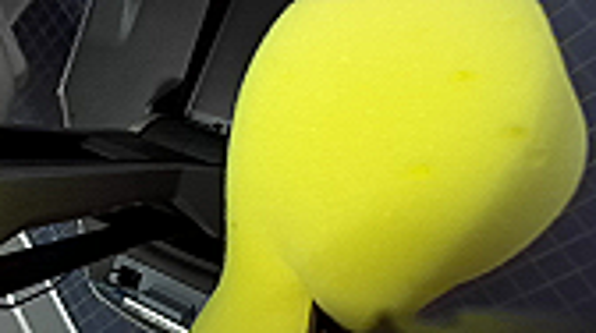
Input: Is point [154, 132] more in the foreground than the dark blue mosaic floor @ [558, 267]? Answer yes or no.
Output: yes
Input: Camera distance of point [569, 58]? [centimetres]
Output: 58.1 cm
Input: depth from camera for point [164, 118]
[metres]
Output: 0.407 m
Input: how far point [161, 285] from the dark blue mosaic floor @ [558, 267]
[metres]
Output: 0.734 m
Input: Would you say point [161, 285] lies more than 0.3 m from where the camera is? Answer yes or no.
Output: yes
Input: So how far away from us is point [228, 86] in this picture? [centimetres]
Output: 49.2 cm
